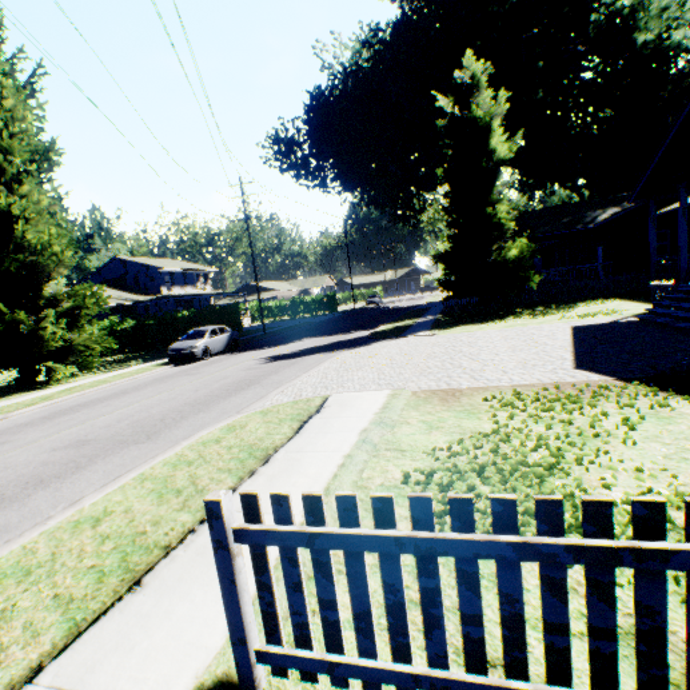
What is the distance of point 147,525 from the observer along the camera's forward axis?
182 inches

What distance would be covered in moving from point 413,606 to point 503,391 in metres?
6.24

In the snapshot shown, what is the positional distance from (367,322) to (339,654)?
31.0m

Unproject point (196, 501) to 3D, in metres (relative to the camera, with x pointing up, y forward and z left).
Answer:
(-1.93, 5.08, 1.83)

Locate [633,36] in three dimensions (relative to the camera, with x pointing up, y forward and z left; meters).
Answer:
(24.00, 35.79, -22.46)

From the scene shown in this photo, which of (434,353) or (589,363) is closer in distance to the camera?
(589,363)

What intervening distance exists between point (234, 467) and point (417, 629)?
3.74 m

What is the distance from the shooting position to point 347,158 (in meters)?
46.9

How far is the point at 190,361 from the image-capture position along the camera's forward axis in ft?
72.1

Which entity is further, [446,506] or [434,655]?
[446,506]

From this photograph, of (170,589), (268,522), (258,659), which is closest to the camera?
(258,659)

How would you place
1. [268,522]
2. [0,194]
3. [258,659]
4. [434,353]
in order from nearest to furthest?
[258,659], [268,522], [434,353], [0,194]

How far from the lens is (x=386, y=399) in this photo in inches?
348

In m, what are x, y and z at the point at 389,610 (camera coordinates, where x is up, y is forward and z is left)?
(-1.45, 2.28, -0.24)

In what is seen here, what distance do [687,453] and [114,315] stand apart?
44929mm

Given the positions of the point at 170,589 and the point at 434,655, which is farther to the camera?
the point at 170,589

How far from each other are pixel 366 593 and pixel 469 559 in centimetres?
61

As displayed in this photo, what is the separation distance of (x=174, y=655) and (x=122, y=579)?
1.23 metres

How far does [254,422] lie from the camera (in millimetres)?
8324

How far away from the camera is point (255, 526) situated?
7.86 feet

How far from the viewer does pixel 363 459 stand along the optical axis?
5934mm

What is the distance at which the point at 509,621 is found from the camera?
2113 millimetres

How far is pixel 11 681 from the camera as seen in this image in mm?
2660
